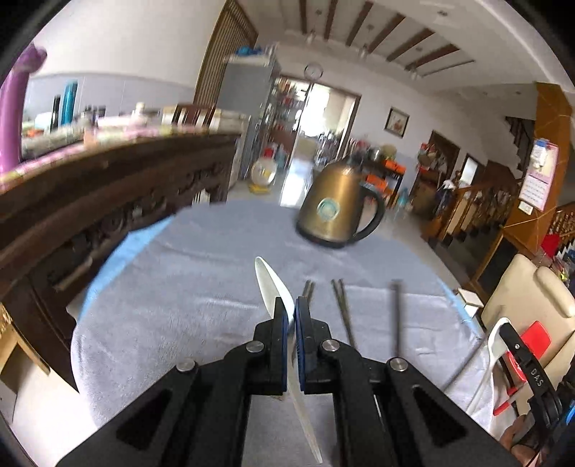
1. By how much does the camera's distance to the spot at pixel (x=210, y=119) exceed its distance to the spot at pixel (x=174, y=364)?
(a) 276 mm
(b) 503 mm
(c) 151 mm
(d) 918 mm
d
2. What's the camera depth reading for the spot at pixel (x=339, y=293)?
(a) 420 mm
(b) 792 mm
a
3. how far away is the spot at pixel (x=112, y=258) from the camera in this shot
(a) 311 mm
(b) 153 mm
a
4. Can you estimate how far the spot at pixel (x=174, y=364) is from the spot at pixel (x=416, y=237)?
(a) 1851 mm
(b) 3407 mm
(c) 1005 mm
b
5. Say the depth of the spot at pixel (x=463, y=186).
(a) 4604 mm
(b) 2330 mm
b
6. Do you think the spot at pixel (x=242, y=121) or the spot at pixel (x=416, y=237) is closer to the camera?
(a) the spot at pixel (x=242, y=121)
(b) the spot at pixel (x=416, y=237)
a
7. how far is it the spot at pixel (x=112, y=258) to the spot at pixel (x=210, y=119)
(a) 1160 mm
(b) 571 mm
a
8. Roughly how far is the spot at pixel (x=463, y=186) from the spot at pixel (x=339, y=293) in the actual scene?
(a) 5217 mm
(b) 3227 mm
b
